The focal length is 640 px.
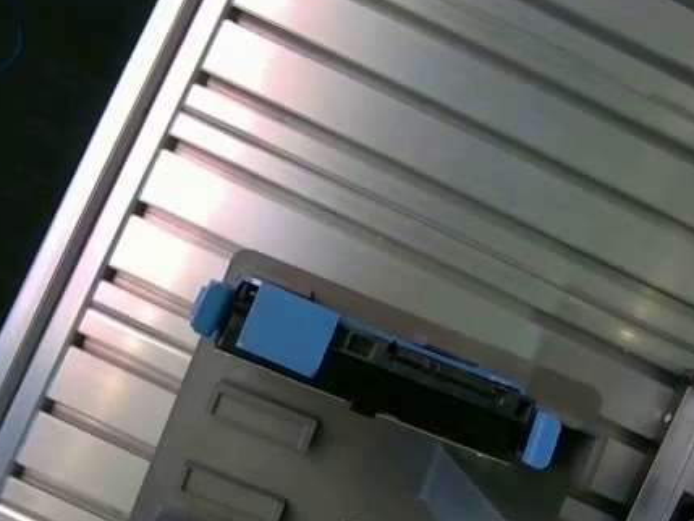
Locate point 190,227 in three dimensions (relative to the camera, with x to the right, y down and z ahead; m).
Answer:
(-0.086, -0.018, 0.352)

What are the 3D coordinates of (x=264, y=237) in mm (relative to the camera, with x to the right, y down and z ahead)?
(-45, -13, 353)

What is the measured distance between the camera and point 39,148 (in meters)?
1.185

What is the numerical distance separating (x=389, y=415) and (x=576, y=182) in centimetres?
22.4

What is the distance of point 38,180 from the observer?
1182 mm

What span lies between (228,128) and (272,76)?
3.7 cm

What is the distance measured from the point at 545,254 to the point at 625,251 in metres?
0.045

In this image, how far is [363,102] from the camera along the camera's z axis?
0.360 metres

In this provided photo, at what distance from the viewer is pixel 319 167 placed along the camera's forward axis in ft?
1.172

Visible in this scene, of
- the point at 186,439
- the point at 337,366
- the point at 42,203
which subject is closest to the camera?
the point at 337,366

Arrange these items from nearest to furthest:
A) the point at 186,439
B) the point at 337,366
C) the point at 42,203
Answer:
the point at 337,366 < the point at 186,439 < the point at 42,203

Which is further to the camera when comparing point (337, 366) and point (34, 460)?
point (34, 460)

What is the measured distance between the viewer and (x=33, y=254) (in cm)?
117.5

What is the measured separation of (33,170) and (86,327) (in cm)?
96.6

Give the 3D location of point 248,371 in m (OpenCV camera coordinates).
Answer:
(-0.053, 0.059, 0.339)

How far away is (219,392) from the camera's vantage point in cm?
33.1

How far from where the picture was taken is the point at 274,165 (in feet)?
1.169

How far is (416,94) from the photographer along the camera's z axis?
36.1cm

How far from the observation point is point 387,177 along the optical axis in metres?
0.358

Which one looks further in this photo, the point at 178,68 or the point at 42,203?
the point at 42,203

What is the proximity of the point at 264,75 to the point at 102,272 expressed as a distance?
14.1cm

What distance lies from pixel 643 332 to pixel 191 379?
251 mm

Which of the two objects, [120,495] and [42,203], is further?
[42,203]
